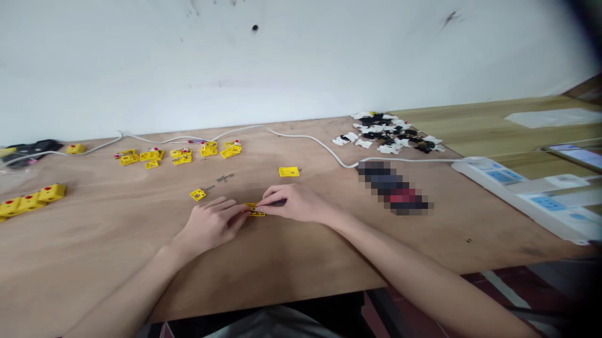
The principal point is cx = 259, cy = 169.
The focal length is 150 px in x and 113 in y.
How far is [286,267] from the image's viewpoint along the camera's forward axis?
0.25 m

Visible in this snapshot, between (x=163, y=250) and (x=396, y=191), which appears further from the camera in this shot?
(x=396, y=191)

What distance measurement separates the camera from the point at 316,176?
15.09 inches

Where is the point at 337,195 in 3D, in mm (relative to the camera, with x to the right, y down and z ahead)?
(183, 81, 351)

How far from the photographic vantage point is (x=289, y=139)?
492 millimetres

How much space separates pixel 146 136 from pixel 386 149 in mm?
792

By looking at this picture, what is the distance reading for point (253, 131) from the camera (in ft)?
1.73

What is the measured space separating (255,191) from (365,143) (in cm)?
39.2

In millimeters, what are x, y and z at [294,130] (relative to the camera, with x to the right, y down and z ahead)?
(121, -182, 525)

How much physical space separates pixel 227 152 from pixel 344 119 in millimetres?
473

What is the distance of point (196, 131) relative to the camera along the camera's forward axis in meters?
0.55

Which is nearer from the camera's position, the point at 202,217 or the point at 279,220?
the point at 202,217

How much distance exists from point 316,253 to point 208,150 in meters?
0.42

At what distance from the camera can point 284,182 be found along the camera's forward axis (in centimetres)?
37.7

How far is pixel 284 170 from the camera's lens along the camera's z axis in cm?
39.3

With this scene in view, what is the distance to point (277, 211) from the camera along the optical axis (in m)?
0.27

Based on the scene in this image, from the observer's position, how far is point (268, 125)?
0.56 meters

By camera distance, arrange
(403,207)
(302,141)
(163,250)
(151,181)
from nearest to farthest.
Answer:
(163,250)
(403,207)
(151,181)
(302,141)

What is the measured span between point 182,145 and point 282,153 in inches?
12.99

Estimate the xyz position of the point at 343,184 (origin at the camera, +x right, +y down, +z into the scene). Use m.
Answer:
(0.209, 0.048, 0.370)

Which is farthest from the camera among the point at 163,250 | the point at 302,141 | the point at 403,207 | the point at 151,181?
the point at 302,141

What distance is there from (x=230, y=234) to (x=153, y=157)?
0.38 m

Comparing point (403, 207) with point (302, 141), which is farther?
point (302, 141)
